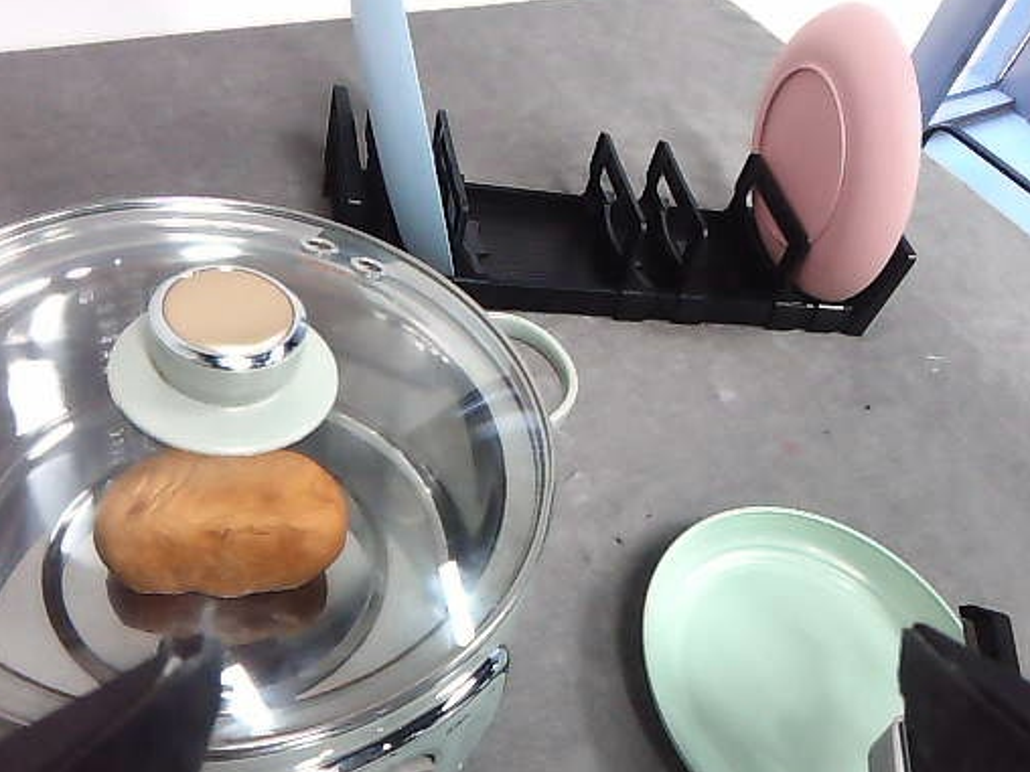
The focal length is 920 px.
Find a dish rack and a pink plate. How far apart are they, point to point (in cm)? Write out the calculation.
Dish rack: at (601, 250), depth ~ 67.6 cm
Pink plate: at (836, 134), depth ~ 58.9 cm
Gap in the image plane ~ 15.7 cm
Depth gap = 67.6 - 58.9 = 8.7 cm
Straight-line distance = sqrt(gap in the image plane**2 + depth gap**2) = sqrt(15.7**2 + 8.7**2) = 17.9 cm
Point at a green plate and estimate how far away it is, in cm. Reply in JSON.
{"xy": [777, 610], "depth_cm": 51.9}
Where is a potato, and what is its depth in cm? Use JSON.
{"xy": [187, 523], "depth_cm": 35.0}
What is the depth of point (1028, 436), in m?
0.698
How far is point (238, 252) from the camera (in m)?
0.392
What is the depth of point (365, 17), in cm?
45.7
